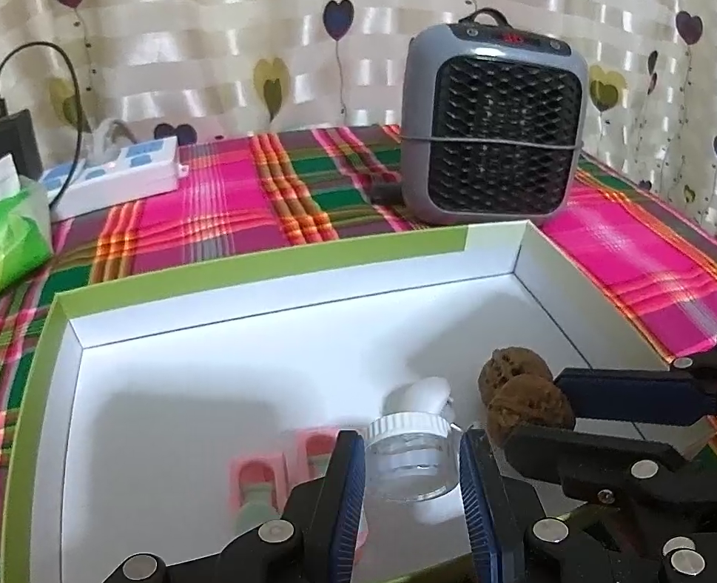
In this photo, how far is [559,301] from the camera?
0.694 ft

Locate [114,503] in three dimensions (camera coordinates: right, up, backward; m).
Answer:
(-0.092, -0.074, -0.136)

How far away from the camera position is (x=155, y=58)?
0.372m

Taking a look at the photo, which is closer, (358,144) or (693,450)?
(693,450)

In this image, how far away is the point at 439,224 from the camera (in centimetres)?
29.3

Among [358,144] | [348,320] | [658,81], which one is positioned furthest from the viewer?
[658,81]

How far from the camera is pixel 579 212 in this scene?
0.330m

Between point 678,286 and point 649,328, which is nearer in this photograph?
point 649,328

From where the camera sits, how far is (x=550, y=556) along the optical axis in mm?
64

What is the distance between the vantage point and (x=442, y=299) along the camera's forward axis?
0.231 metres

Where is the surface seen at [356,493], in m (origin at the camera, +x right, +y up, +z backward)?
(-0.001, -0.047, -0.099)

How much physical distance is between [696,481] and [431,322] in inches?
5.89

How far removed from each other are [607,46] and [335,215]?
527mm

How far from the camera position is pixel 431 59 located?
23.3cm

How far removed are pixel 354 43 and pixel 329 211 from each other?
0.800 feet

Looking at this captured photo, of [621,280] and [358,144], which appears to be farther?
[358,144]

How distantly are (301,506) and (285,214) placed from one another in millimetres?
245

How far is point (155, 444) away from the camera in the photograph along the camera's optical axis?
158 mm

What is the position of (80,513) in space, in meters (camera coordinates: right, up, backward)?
(-0.106, -0.078, -0.131)

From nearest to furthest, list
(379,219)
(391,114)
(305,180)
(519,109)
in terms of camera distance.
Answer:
(519,109), (379,219), (305,180), (391,114)

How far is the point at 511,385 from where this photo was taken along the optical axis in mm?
148

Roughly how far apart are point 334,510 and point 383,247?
14.8cm

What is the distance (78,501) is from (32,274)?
0.619ft
